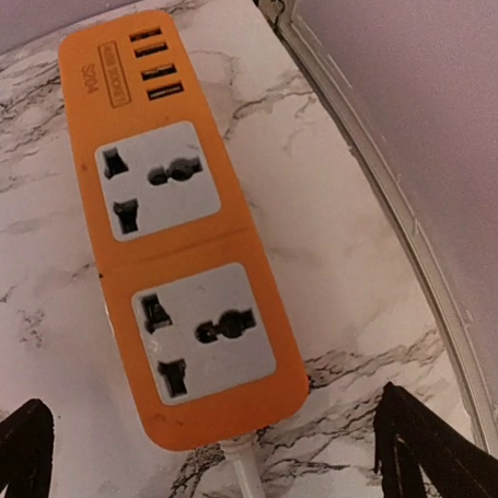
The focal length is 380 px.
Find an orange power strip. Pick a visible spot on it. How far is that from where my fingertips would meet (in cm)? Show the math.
Where the fingertips would meet: at (209, 424), depth ~ 9.4 cm
Orange power strip: at (212, 363), depth ~ 10.1 cm
Forward = object depth - fingertip depth = 10.1 - 9.4 = 0.7 cm
Right of the fingertips ~ 0.1 cm
Down from the fingertips ~ -1.5 cm
Straight-line distance = sqrt(forward**2 + right**2 + down**2) = sqrt(0.7**2 + 0.1**2 + (-1.5)**2) = 1.7 cm
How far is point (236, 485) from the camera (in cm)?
11.6
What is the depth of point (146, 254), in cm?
11.0
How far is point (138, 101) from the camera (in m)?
0.125
